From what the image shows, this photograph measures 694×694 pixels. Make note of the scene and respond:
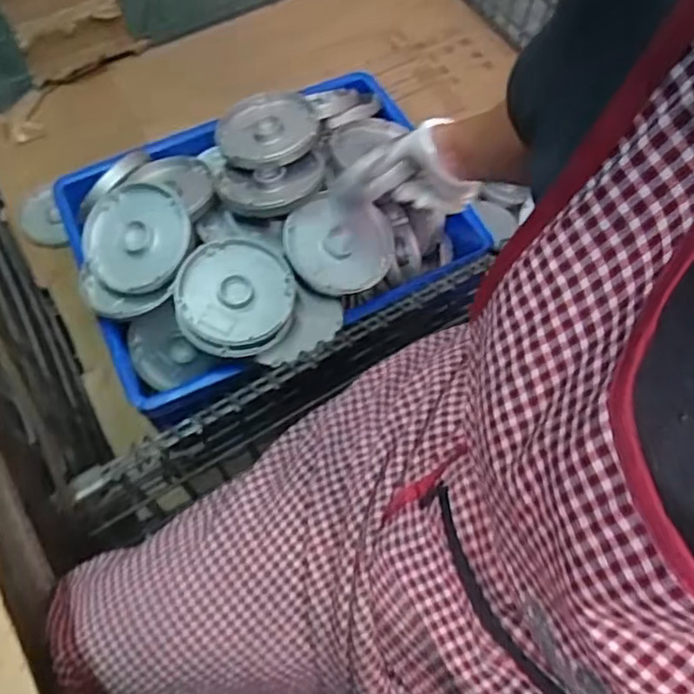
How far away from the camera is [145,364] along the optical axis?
3.018 feet

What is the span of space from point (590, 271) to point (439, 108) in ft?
4.656

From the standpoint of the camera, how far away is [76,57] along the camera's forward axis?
4.675 ft

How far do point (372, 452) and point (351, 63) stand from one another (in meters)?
1.326

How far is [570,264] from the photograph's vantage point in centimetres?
25.6

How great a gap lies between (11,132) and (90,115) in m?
0.154

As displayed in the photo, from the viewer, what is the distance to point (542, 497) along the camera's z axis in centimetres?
25.3

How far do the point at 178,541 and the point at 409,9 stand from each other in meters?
1.455

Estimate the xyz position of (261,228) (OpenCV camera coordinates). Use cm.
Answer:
(-11.3, -15.6, 91.1)

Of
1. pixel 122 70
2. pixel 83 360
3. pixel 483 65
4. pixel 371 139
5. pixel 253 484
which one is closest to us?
pixel 253 484

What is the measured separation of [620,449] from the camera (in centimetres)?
21.1

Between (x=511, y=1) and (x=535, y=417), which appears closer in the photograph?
(x=535, y=417)

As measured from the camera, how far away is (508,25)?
5.400 feet

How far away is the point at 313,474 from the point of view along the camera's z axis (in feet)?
1.656

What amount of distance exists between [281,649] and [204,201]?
0.574 meters

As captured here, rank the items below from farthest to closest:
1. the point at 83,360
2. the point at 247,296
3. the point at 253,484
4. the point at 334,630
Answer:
the point at 83,360
the point at 247,296
the point at 253,484
the point at 334,630

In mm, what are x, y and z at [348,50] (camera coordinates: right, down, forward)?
(3, -675, 1579)

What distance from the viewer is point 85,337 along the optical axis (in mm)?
1211

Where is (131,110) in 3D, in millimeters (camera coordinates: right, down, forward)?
(-456, -500, 1468)

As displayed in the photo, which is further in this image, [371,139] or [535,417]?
[371,139]

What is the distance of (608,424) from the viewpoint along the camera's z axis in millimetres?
216

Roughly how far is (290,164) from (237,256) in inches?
6.13

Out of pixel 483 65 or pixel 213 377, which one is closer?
pixel 213 377
